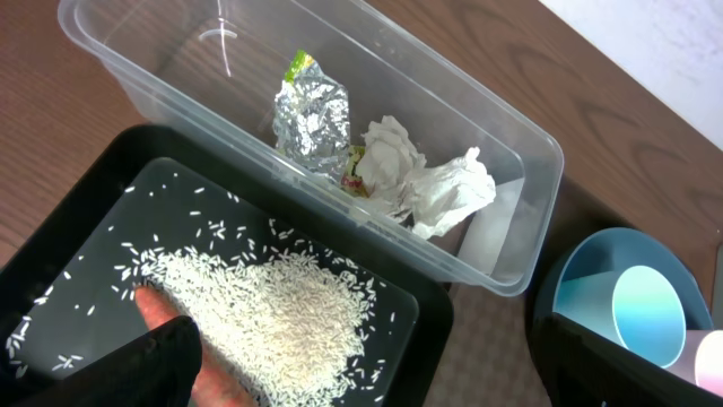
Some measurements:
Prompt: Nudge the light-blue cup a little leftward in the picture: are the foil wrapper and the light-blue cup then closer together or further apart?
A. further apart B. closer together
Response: B. closer together

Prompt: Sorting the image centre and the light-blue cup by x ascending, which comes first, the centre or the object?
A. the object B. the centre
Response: B. the centre

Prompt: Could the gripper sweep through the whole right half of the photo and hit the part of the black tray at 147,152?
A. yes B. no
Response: B. no

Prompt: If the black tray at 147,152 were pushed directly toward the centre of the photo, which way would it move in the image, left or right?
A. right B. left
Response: A. right

